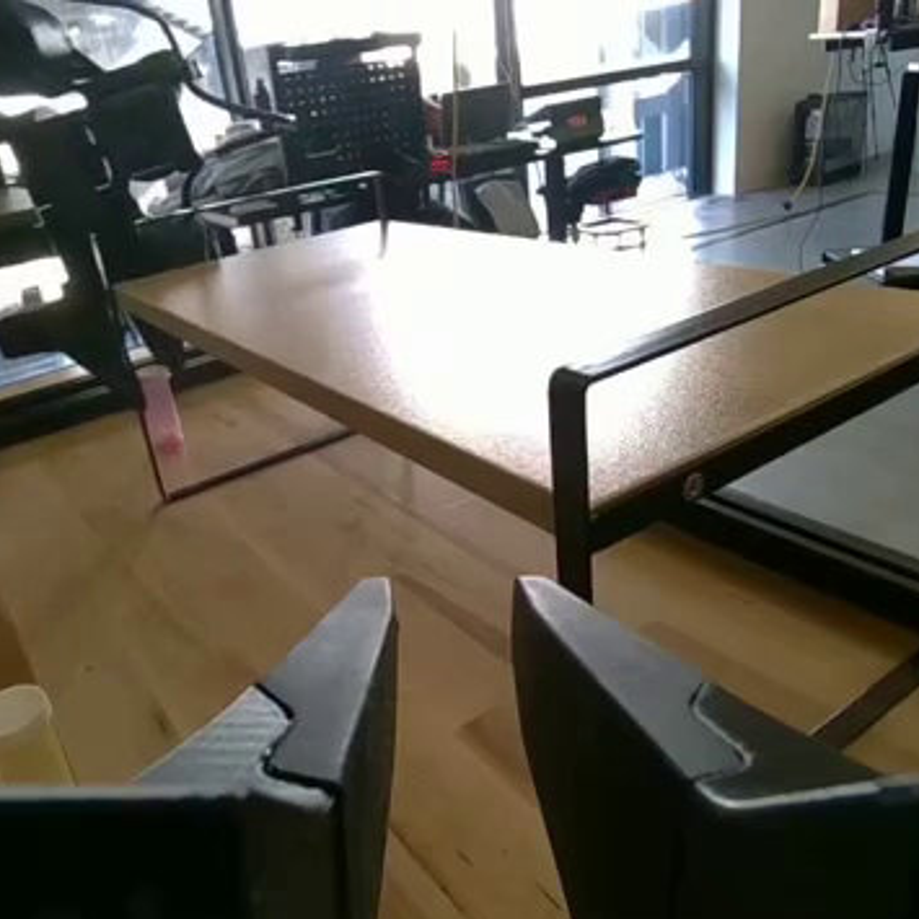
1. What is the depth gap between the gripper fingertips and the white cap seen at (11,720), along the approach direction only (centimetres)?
14.2 centimetres
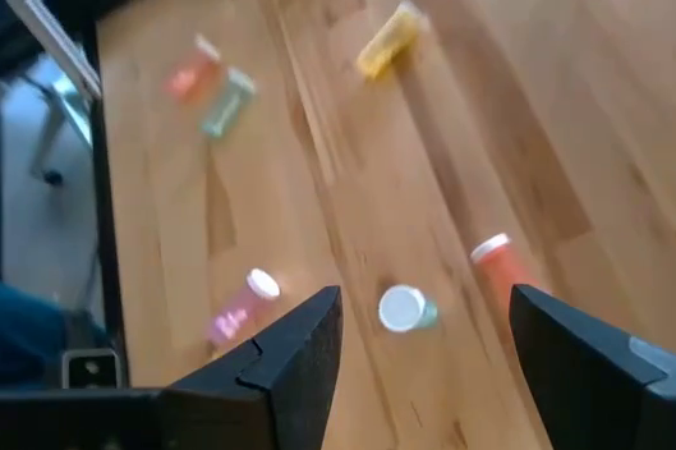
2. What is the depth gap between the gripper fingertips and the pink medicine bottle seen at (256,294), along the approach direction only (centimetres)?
20.0 centimetres
